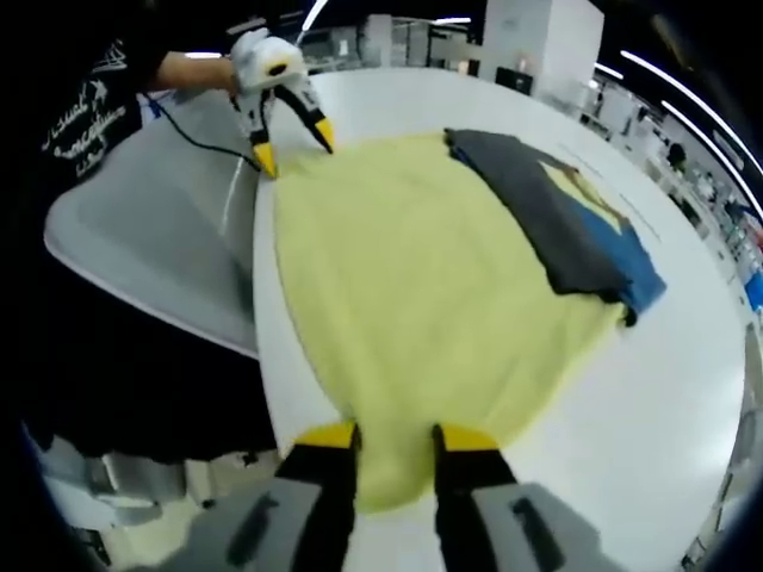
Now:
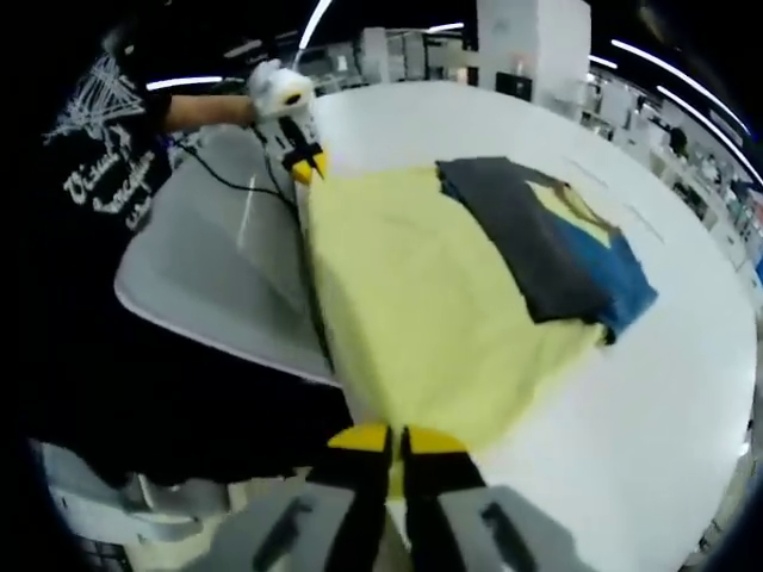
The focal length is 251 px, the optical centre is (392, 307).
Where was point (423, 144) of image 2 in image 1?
[415, 119]
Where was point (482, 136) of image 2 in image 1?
[479, 118]
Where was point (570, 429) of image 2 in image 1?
[557, 441]
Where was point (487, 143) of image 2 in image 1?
[483, 125]
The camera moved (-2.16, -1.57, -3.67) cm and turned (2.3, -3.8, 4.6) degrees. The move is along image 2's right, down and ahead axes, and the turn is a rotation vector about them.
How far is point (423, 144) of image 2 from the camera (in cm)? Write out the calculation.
Match in image 1: (415, 119)
Lens distortion: too large to triangulate
Depth by eye: about 40.8 cm
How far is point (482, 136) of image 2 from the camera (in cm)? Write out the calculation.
Match in image 1: (479, 118)
Lens distortion: too large to triangulate
Depth by eye: about 42.8 cm
